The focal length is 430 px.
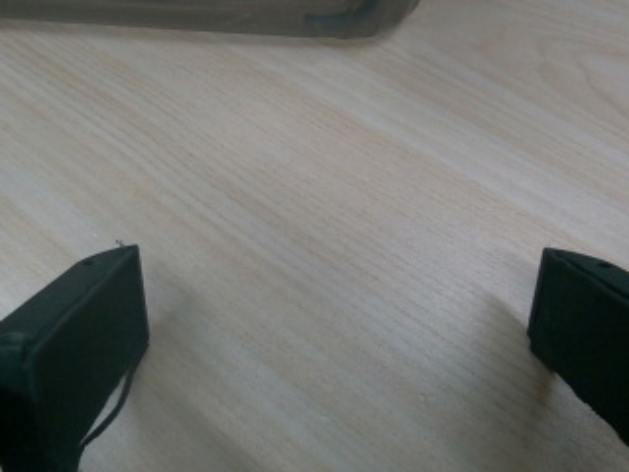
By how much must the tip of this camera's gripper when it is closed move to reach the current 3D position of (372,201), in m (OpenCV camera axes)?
(0.011, -0.016, 0.004)

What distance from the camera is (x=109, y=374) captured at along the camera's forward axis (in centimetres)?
7.0

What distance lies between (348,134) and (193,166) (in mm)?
46

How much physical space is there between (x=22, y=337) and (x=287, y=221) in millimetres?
69

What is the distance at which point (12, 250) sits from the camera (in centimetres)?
10.6

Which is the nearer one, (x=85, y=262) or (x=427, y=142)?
(x=85, y=262)

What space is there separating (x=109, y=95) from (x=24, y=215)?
4.6cm

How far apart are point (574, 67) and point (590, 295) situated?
105 millimetres

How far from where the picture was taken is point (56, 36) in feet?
0.473

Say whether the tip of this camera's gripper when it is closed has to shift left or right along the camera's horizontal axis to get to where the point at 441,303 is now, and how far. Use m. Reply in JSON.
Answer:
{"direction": "right", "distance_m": 0.025}

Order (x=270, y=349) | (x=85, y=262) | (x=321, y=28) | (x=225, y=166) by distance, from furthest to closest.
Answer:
(x=321, y=28) → (x=225, y=166) → (x=270, y=349) → (x=85, y=262)

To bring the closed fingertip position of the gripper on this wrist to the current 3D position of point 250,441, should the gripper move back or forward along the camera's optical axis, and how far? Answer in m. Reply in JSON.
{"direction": "back", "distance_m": 0.025}

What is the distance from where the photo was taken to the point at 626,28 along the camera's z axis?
15.4 cm

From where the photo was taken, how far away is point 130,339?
7.7 cm

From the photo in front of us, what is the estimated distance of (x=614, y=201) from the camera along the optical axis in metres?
0.119

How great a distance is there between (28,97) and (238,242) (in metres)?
0.087

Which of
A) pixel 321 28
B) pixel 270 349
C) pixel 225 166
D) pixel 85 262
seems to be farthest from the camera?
pixel 321 28

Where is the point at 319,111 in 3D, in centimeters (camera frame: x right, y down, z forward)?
(0.1, -3.8, 13.1)

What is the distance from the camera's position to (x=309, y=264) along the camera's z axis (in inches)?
4.22

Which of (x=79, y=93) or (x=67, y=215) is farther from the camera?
(x=79, y=93)

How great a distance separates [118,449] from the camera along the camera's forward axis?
86 millimetres

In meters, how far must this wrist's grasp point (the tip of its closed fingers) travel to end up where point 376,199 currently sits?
0.020

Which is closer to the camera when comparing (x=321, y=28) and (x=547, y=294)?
(x=547, y=294)

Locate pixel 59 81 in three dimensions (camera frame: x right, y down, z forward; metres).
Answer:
(-0.082, -0.050, 0.134)

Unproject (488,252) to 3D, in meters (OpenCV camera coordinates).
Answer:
(0.044, 0.004, 0.110)

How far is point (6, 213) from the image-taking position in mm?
111

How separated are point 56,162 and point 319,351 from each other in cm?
9.2
